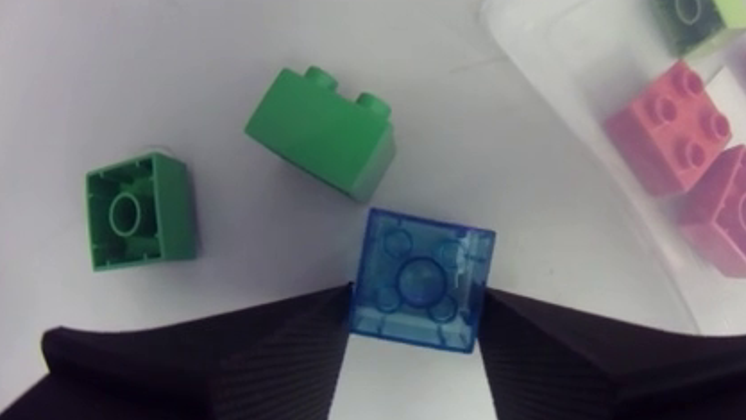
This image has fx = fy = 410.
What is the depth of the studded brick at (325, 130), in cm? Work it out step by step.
Physical size ≈ 2.0 cm
Opposite edges: (302, 171), (344, 98)
Size in the image = sqrt((344 - 302)^2 + (171 - 98)^2) = 84 px
Distance from the camera = focal length * physical size / size in the image = 410 * 2.0 / 84 = 9.8 cm
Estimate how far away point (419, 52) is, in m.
0.127
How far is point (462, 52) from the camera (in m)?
0.128
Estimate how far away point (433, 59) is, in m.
0.127
